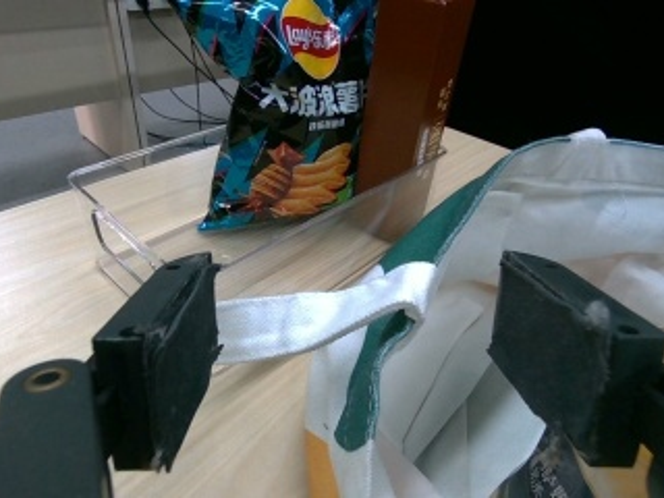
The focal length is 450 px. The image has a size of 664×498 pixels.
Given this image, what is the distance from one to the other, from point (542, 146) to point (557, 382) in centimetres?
18.2

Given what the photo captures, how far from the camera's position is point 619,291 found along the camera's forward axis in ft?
1.007

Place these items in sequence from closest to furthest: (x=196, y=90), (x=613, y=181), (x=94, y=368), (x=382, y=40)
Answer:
(x=94, y=368)
(x=613, y=181)
(x=382, y=40)
(x=196, y=90)

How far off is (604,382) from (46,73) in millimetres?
1627

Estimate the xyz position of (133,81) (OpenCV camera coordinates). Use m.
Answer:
(-0.666, -0.560, 1.488)

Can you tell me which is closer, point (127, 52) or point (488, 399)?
point (488, 399)

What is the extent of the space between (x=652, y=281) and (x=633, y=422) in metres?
0.292

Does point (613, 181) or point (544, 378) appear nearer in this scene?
point (544, 378)

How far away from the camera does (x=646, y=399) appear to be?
0.066 meters

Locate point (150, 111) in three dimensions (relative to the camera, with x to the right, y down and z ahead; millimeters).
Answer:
(-864, -656, 2113)

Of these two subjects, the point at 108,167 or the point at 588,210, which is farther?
the point at 108,167

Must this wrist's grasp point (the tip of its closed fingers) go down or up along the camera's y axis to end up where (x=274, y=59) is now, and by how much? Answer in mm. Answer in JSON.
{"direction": "up", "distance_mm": 137}

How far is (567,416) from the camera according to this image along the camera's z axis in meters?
0.075

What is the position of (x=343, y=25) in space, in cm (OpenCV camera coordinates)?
(0.8, -17.0, 34.2)

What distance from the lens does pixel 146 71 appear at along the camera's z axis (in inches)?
59.40

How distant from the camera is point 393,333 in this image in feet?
0.477

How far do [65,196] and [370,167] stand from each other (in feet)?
0.952

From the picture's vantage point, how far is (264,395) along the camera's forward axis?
0.266m

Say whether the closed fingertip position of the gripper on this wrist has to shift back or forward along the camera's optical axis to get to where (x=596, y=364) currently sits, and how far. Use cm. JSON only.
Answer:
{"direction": "back", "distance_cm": 4.6}

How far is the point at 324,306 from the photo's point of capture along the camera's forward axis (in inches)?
6.34

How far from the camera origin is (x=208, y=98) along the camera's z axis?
6.589ft

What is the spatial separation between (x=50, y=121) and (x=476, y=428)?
2400 mm

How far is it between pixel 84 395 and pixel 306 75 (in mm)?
294

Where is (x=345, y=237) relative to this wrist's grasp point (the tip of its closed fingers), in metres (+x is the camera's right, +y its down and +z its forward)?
(0.005, -0.018, 0.287)

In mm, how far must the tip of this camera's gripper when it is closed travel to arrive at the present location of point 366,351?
47

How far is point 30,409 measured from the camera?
5.5 centimetres

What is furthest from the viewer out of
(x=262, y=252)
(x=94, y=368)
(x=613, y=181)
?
(x=613, y=181)
